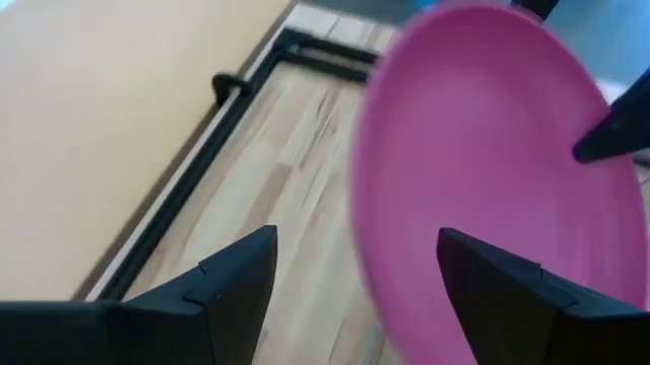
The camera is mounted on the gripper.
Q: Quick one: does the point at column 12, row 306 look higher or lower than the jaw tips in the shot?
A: lower
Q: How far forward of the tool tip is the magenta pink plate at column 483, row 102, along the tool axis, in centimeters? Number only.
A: 8.6
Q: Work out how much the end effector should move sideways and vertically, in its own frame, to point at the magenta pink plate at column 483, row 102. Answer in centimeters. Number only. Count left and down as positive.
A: [-7.4, -3.7]
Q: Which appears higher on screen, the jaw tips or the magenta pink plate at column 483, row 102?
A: the magenta pink plate at column 483, row 102
